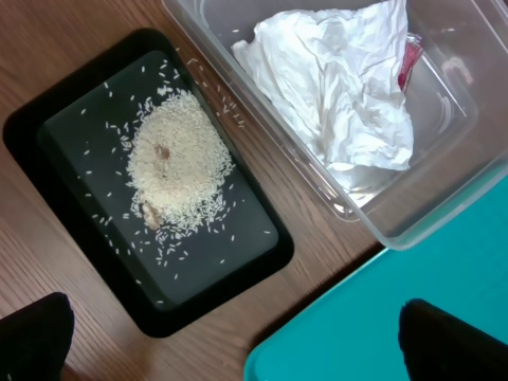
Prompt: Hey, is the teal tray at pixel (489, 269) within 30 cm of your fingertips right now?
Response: No

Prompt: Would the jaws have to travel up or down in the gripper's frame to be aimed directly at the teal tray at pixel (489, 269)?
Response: Down

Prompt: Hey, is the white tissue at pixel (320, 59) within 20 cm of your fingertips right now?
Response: No

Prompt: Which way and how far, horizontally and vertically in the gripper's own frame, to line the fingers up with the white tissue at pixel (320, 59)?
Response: 7.7 cm right, 4.2 cm up

